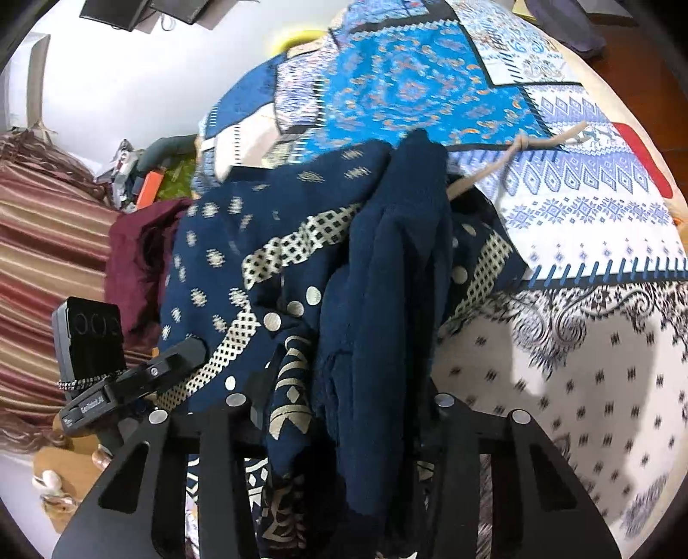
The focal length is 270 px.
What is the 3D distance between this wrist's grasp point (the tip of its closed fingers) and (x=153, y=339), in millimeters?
315

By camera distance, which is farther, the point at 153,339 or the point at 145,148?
the point at 145,148

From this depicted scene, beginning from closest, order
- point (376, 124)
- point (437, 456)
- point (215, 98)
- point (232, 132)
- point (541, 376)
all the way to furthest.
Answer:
1. point (437, 456)
2. point (541, 376)
3. point (376, 124)
4. point (232, 132)
5. point (215, 98)

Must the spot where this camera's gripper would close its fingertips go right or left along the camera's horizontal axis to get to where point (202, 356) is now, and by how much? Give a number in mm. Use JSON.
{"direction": "left", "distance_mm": 85}

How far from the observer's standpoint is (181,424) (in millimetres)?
64

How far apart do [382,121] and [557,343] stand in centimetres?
24.4

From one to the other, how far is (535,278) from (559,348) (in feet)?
0.140

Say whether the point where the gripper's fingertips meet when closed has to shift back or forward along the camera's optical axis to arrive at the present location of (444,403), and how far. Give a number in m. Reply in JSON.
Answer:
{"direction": "back", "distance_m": 0.055}

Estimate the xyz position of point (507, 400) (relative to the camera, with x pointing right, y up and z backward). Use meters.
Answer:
(0.096, -0.064, -0.115)

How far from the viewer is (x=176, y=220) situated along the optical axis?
0.302 m

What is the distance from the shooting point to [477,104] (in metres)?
0.185

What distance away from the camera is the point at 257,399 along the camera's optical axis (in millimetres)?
79

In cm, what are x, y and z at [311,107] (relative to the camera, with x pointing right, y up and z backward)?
(-3.2, 24.1, -30.1)

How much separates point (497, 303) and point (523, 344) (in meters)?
0.029

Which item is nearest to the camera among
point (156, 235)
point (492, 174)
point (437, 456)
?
point (437, 456)

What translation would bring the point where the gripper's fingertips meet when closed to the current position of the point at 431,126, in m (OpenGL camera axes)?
(0.085, 0.179, -0.067)

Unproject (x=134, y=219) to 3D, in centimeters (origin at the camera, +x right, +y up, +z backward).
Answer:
(-35.7, 11.6, -36.4)

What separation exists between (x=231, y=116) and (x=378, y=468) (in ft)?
2.078

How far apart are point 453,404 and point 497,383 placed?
74 mm

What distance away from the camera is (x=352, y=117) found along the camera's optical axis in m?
0.259

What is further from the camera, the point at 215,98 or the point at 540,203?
the point at 215,98

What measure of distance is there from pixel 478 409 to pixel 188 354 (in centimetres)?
17.8

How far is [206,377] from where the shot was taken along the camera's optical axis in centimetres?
14.8

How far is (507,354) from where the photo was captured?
12.2 centimetres

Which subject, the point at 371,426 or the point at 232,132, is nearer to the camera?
the point at 371,426

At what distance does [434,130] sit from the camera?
0.632ft

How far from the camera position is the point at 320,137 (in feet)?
0.844
